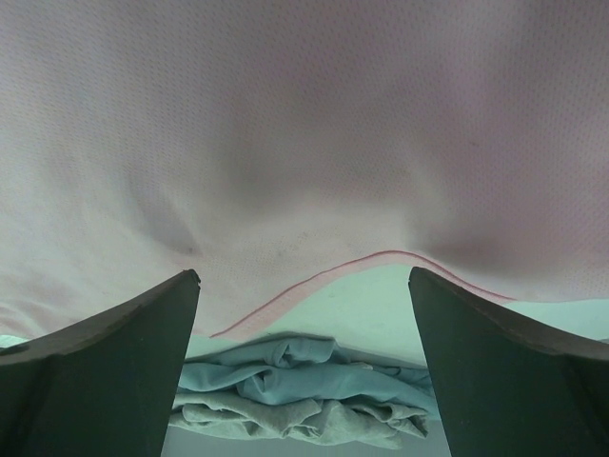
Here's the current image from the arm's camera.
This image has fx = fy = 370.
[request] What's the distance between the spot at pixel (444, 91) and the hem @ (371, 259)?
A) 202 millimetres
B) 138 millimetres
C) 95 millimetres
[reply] C) 95 millimetres
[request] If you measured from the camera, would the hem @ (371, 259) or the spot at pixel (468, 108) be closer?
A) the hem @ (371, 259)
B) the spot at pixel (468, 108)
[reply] B) the spot at pixel (468, 108)
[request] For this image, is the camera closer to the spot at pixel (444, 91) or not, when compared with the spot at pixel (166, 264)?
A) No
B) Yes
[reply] B) Yes
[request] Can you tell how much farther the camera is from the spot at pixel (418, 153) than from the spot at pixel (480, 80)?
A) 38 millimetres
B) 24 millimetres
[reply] B) 24 millimetres
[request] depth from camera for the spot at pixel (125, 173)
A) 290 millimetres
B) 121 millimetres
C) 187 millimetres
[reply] B) 121 millimetres
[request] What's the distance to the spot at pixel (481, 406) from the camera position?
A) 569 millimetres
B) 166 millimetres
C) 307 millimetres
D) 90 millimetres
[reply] D) 90 millimetres
